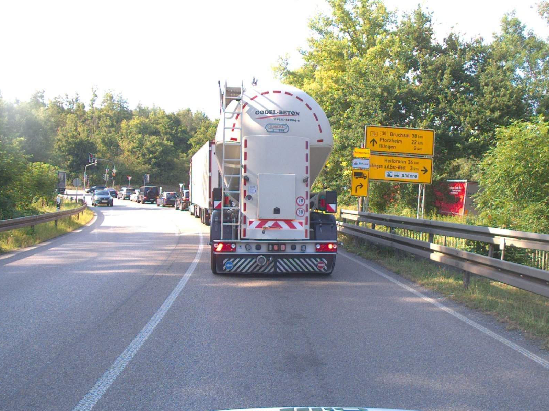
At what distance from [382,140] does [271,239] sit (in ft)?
33.0

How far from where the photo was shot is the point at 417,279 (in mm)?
10645

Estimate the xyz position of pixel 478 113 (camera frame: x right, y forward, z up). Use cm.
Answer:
(1013, 2723, 437)

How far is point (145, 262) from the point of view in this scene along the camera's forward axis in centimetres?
1268

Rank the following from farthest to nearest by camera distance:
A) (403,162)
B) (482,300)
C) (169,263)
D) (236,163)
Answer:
(403,162) > (169,263) > (236,163) > (482,300)

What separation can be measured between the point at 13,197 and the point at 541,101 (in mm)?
28837

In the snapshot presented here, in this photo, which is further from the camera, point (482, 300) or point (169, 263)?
point (169, 263)

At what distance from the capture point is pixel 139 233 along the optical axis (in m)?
22.3

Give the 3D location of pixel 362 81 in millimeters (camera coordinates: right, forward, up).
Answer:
(4506, 28084, 6035)

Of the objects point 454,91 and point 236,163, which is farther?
point 454,91

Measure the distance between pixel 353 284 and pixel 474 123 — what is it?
65.3 feet

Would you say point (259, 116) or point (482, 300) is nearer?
point (482, 300)

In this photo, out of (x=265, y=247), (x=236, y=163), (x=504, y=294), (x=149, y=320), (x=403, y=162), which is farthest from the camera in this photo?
(x=403, y=162)

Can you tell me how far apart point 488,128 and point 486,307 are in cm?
2258

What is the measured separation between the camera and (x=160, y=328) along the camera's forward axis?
640 cm

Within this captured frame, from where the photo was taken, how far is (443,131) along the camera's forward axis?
86.9 ft

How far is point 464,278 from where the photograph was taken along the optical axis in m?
10.8

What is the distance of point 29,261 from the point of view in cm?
1318

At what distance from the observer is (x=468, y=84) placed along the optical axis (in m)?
29.8

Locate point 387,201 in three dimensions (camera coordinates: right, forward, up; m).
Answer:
(7.46, 36.21, 0.27)

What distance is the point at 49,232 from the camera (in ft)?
68.4

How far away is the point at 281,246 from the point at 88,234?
1336cm

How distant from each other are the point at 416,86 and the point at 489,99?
420 centimetres
